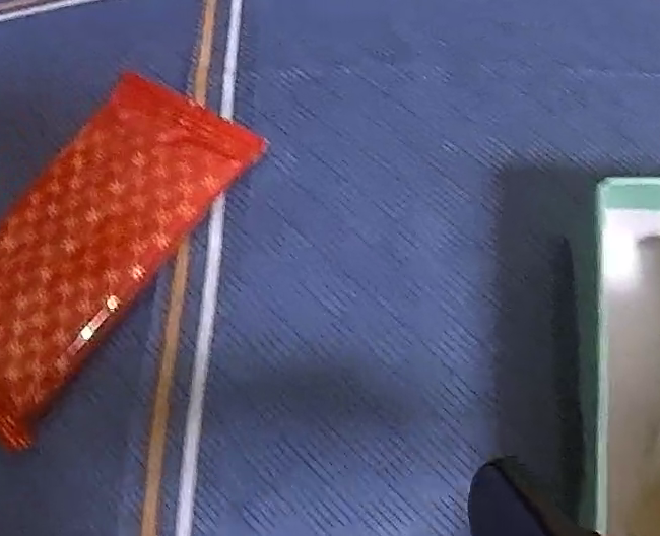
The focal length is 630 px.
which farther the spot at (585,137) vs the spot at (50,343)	The spot at (585,137).
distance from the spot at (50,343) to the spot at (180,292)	4.1 centimetres.
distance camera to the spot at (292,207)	18.6 centimetres.
